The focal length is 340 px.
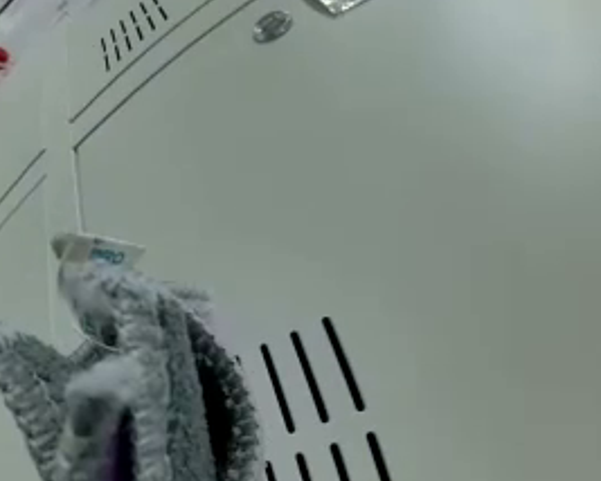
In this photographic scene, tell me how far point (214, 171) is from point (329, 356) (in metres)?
0.087

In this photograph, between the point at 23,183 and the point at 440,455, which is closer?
the point at 440,455

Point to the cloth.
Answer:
[131, 419]

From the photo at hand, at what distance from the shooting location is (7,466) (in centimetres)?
11.6

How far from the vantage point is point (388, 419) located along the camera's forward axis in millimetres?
88

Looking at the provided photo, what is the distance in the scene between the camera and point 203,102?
0.162m

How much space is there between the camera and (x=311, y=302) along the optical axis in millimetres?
108

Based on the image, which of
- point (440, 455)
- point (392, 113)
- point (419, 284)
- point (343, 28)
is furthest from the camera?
point (343, 28)

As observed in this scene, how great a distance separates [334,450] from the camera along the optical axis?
0.088 meters

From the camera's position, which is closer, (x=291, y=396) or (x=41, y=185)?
(x=291, y=396)

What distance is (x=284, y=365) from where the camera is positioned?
10.2 centimetres

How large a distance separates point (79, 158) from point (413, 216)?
0.192 meters

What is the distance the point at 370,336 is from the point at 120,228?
12.1cm

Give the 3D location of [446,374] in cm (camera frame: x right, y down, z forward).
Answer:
(4.1, 3.3, 8.9)

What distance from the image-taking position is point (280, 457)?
0.296 ft

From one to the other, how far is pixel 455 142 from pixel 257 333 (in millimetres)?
89

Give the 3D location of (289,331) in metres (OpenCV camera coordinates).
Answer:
(-0.003, 0.028, 0.106)

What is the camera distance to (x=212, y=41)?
0.590ft
